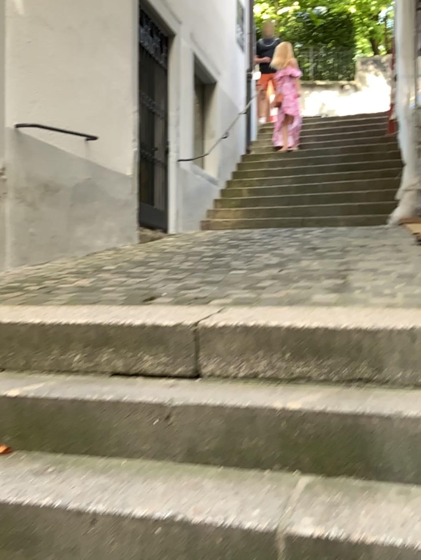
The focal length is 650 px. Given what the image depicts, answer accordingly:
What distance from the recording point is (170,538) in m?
1.33

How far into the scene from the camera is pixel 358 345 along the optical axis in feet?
5.78

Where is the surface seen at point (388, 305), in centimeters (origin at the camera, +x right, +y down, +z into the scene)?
(55, 8, 201)

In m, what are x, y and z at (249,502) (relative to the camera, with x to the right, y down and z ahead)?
(0.08, 0.48, 1.39)

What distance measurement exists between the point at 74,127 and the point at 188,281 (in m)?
2.29

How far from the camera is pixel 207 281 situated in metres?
2.84

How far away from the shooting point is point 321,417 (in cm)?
153

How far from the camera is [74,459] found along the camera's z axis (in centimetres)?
168

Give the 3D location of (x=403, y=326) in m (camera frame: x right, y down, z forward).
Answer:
(0.52, 0.13, 1.74)

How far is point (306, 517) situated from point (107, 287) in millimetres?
1762

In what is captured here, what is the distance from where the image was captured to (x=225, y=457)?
161cm

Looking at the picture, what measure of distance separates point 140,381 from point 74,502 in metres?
0.45

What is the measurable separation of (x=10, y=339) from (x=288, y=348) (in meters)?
0.92

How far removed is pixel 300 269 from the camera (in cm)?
307

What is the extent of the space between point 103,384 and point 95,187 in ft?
11.1

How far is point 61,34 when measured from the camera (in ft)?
14.8

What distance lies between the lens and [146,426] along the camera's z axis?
1.66 metres
